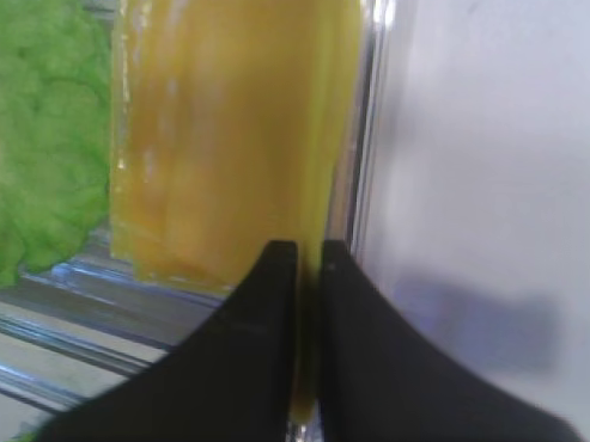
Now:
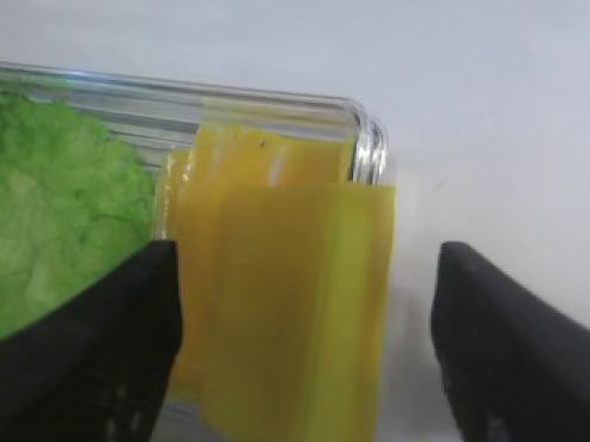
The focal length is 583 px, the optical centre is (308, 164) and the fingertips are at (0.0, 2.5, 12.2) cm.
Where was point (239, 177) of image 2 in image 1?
[209, 16]
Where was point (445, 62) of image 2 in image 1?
out of view
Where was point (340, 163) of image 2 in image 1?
out of view
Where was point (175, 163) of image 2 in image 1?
[129, 3]
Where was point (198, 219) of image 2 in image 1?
[164, 74]
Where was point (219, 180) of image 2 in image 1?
[184, 23]
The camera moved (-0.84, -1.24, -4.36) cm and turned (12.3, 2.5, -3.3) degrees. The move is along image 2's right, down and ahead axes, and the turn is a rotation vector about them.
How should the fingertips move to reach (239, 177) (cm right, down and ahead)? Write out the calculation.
Same point in image 1: (209, 16)
Lens distortion: small
Without the rotation = (209, 16) rotated by (-12.3, -2.5, 3.3) degrees = (191, 138)
Shift in x = 191 - 239 = -48 px
Pixels from centre = 191 - 308 = -117 px
Depth = (focal length * move right - pixels from centre * move ahead) / shift = (583 * (-0.84) - (-117) * (-4.36)) / (-48) = (-489.72 - 510.12) / (-48) = -999.84 / (-48) = 20.8 cm
Right of the camera = (x - centre x) * depth / focal length = (239 - 308) * 20.8 / 583 = -2.5 cm
Down from the camera = (y - centre y) * depth / focal length = (177 - 164) * 20.8 / 583 = 0.5 cm
From the fingertips = (right, down, depth) - fingertips = (-2.5, 0.5, 20.8) - (0.0, 2.5, 12.2) = (-2.5, -2.0, 8.6) cm
Would the fingertips close on that exact spot? no
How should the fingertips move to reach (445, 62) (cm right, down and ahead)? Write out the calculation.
Same point in image 1: out of view, so can't triangulate
Estimated depth ≈ 22.8 cm
Right of the camera = (x - centre x) * depth / focal length = (445 - 308) * 22.8 / 583 = 5.4 cm
Down from the camera = (y - centre y) * depth / focal length = (62 - 164) * 22.8 / 583 = -4.0 cm
From the fingertips = (right, down, depth) - fingertips = (5.4, -4.0, 22.8) - (0.0, 2.5, 12.2) = (5.4, -6.5, 10.6) cm
Would the fingertips close on that exact spot? no
